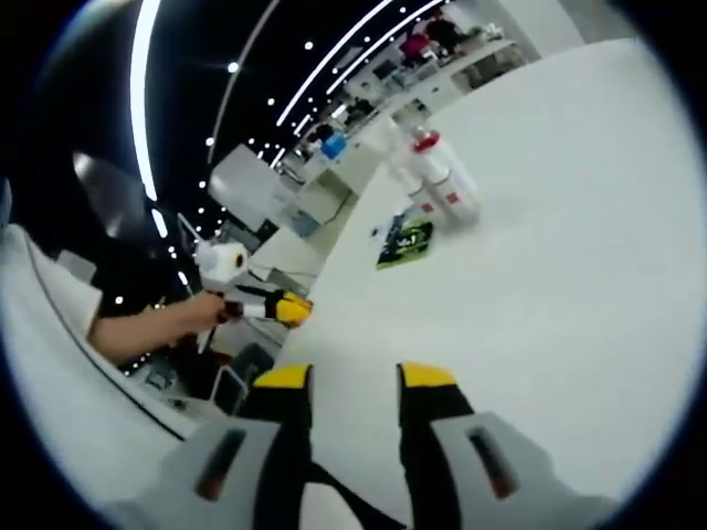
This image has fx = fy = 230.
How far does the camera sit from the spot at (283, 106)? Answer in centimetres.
431.0 centimetres

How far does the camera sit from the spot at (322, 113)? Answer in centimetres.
459.2 centimetres

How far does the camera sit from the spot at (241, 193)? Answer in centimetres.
407.4 centimetres

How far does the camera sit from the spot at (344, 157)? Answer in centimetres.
271.8 centimetres

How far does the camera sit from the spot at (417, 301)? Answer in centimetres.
29.1 centimetres

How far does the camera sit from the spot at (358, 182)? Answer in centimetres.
299.3 centimetres

